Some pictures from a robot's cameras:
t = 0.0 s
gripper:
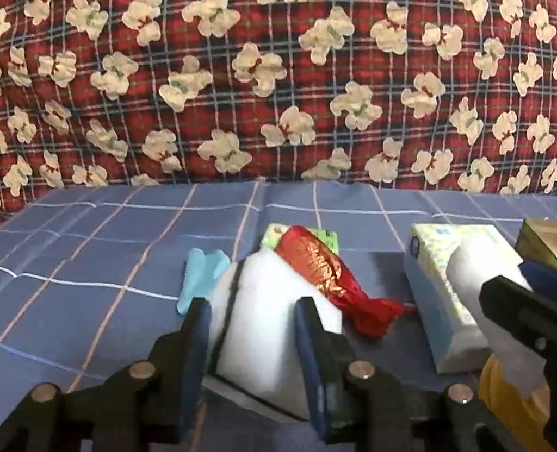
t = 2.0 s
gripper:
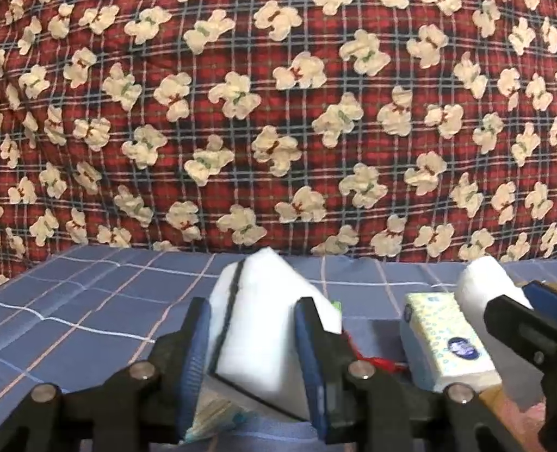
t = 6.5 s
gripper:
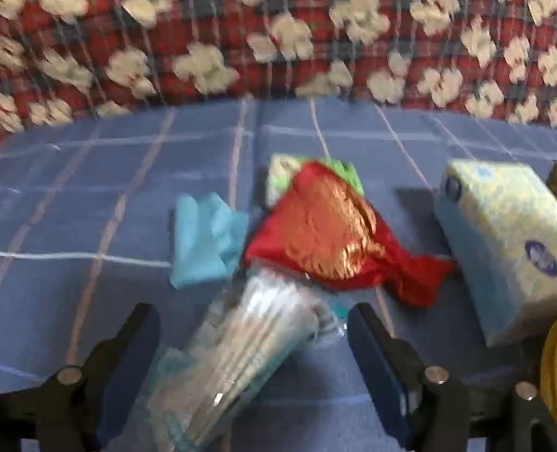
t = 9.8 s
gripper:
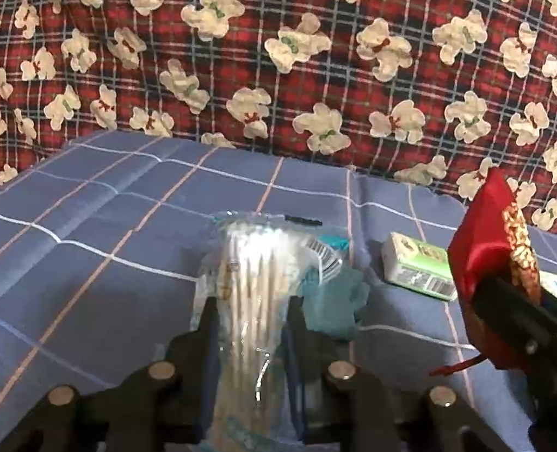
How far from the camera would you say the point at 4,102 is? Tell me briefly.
Looks like 16.7 in.
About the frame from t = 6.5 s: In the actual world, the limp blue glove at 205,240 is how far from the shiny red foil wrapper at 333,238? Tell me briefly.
Approximately 3.0 in.
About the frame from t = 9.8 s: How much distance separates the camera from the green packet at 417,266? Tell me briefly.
Depth: 9.4 in.
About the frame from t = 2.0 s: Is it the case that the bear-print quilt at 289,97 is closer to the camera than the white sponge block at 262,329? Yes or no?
no
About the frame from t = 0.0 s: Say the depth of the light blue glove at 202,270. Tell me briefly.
Its depth is about 10.4 in.
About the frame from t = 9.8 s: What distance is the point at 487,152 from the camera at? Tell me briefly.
Estimated at 15.6 in.
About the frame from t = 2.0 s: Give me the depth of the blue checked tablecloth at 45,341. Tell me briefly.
10.1 in, roughly.
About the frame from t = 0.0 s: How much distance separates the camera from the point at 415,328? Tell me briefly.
9.1 in or so.
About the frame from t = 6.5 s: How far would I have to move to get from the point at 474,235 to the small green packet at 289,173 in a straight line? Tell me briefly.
About 5.2 in, straight-line.
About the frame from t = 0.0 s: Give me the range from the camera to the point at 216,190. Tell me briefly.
About 18.6 in from the camera.
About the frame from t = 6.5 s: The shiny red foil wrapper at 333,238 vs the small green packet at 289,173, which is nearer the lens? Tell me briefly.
The shiny red foil wrapper is in front.
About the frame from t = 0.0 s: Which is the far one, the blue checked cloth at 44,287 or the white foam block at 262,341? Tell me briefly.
Probably the blue checked cloth.
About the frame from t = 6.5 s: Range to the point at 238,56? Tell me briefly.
The depth is 14.1 in.
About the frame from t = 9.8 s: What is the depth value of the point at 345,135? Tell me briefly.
Somewhere near 16.2 in.
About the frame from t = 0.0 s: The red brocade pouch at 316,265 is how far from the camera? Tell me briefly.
The depth is 9.7 in.
